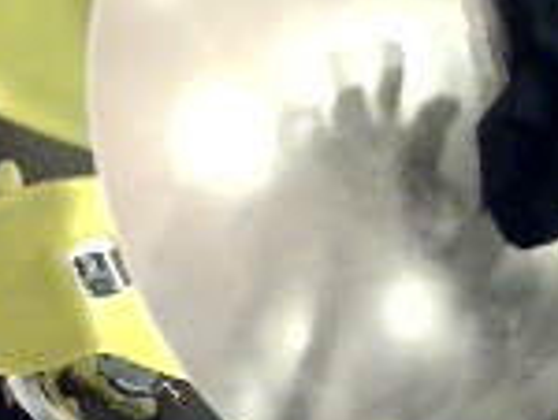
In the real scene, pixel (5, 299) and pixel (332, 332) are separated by 68.0 cm, point to point.
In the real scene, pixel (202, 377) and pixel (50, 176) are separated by 151.5 cm, point to point.
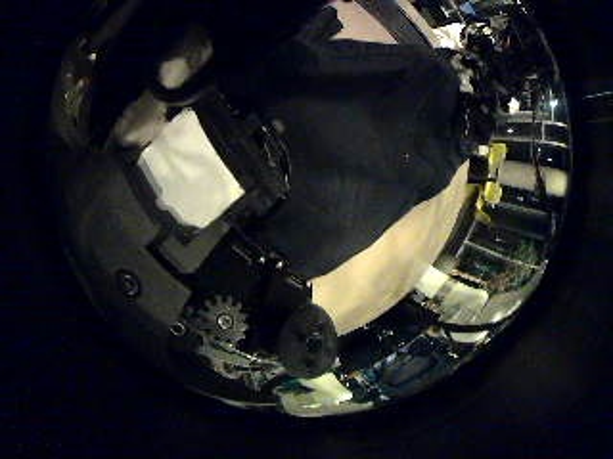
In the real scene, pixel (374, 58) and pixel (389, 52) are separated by 2.8 cm, point to point.
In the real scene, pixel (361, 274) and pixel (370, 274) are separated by 2.4 cm, point to point.
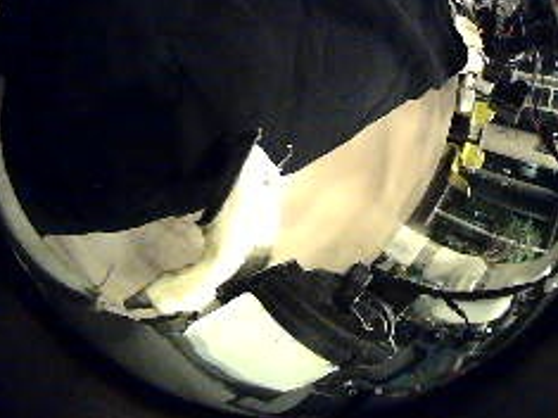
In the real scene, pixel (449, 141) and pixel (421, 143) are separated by 298.5 cm, point to point.
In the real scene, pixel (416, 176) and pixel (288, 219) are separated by 27.0 cm, point to point.
